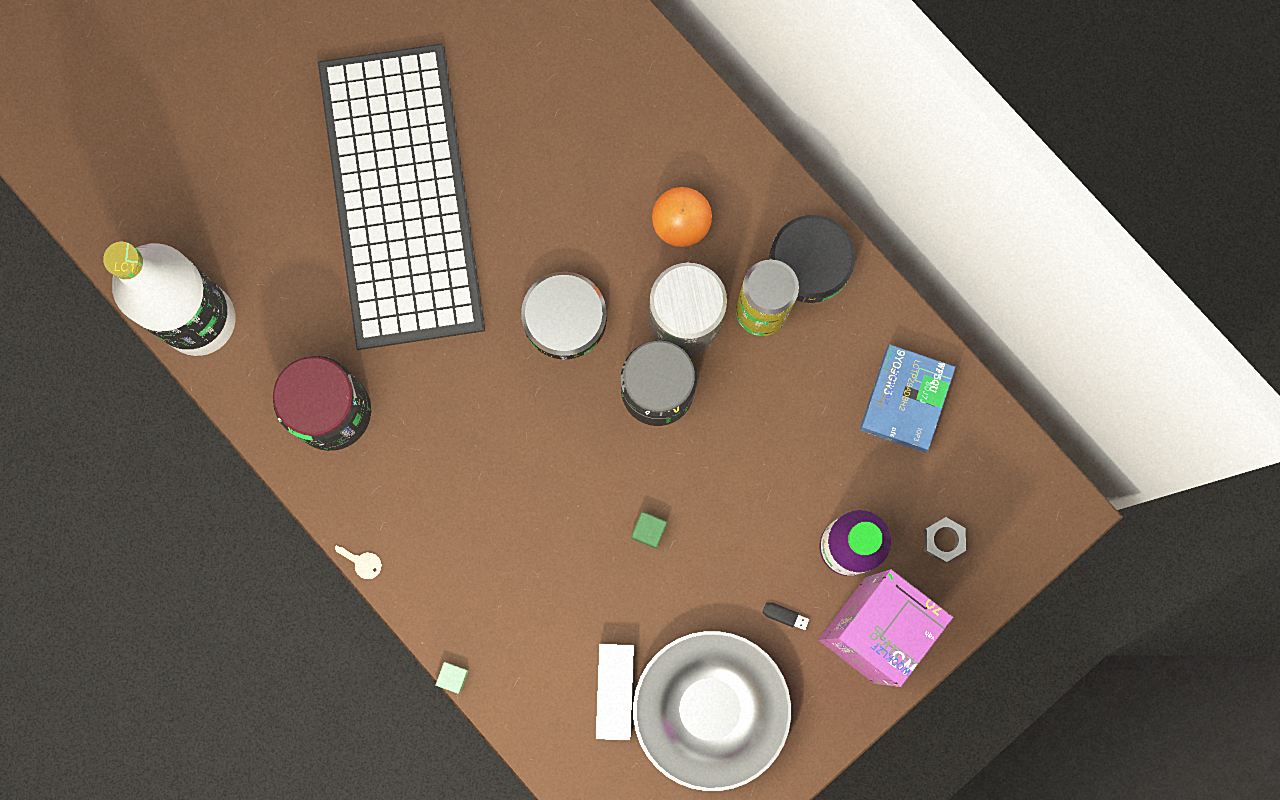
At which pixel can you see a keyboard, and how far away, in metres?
(400,197), 1.971 metres

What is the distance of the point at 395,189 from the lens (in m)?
1.97

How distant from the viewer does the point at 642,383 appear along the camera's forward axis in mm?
1854

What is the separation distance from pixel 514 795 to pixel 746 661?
73.5 cm

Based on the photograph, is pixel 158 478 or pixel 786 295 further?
pixel 158 478

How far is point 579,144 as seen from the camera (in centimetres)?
199.3

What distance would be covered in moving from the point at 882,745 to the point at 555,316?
0.91 m

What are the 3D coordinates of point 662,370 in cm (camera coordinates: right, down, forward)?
(2.1, -2.8, 185.5)

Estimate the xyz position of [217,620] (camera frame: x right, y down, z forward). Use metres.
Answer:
(-0.558, 0.291, 2.566)

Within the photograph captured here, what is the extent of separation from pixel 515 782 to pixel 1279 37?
1.45 meters

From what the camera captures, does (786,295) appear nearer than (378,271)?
Yes

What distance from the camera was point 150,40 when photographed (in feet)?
6.58

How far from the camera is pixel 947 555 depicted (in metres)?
1.92

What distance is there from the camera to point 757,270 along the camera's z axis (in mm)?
1841

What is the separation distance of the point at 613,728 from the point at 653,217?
1.662 ft

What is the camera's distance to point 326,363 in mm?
1839

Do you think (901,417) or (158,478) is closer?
(901,417)

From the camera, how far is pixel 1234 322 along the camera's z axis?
262.6 cm
